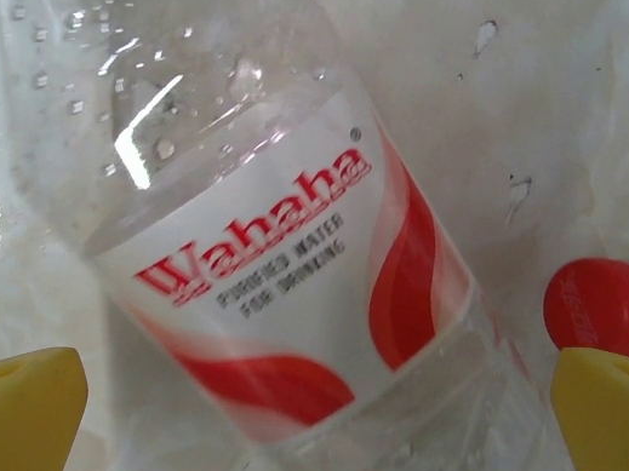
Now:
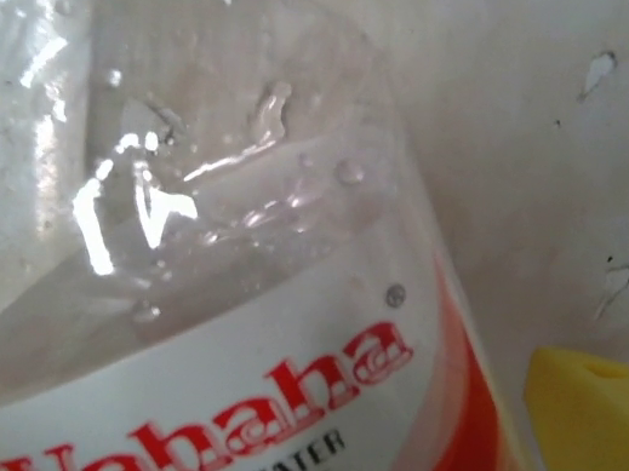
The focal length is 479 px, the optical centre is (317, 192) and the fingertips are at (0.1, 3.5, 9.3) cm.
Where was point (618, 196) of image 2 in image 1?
[512, 128]
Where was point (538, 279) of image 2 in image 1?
[460, 196]
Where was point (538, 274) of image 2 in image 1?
[460, 192]
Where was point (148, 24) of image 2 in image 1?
[153, 22]
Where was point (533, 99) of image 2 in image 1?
[441, 59]
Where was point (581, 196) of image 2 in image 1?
[484, 130]
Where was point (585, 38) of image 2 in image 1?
[473, 11]
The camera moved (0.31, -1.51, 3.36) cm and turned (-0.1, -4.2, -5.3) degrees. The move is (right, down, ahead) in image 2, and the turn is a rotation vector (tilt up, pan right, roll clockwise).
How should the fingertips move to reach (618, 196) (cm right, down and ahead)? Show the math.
Same point in image 1: (512, 128)
Lens distortion: small
With the camera's turn undone = (512, 128) rotated by (0.1, 4.2, 5.3) degrees = (560, 146)
Disparity in x = 560 - 618 = -58 px
Pixels from centre = 560 - 317 = 243 px
Depth = (focal length · move right - pixels from centre · move ahead) / disparity = (479 · 0.31 - 243 · 3.36) / (-58) = (148.49 - 816.48) / (-58) = -667.99 / (-58) = 11.5 cm
Right of the camera = (x - centre x) · depth / focal length = (618 - 317) · 11.5 / 479 = 7.2 cm
Down from the camera = (y - centre y) · depth / focal length = (196 - 192) · 11.5 / 479 = 0.1 cm
From the fingertips = (right, down, depth) - fingertips = (7.2, 0.1, 11.5) - (0.1, 3.5, 9.3) = (7.1, -3.4, 2.2) cm
Between the fingers? no
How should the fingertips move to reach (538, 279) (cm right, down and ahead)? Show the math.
Same point in image 1: (460, 196)
Lens distortion: small
With the camera's turn undone = (460, 196) rotated by (0.1, 4.2, 5.3) degrees = (498, 210)
Disparity in y = 210 - 279 = -69 px
Pixels from centre = 210 - 192 = 18 px
Depth = (focal length · move down - pixels from centre · move ahead) / disparity = (479 · (-1.51) - 18 · 3.36) / (-69) = (-723.29 - 60.48) / (-69) = -783.77 / (-69) = 11.4 cm
Right of the camera = (x - centre x) · depth / focal length = (538 - 317) · 11.4 / 479 = 5.3 cm
Down from the camera = (y - centre y) · depth / focal length = (279 - 192) · 11.4 / 479 = 2.1 cm
From the fingertips = (right, down, depth) - fingertips = (5.3, 2.1, 11.4) - (0.1, 3.5, 9.3) = (5.2, -1.4, 2.1) cm
Between the fingers? no
